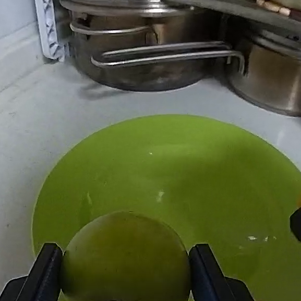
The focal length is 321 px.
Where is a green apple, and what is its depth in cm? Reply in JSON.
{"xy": [125, 274], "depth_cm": 9.5}
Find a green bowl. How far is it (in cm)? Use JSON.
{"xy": [181, 174], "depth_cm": 27.1}
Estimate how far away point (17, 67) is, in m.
0.395
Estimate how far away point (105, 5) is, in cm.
29.1
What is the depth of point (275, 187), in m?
0.244
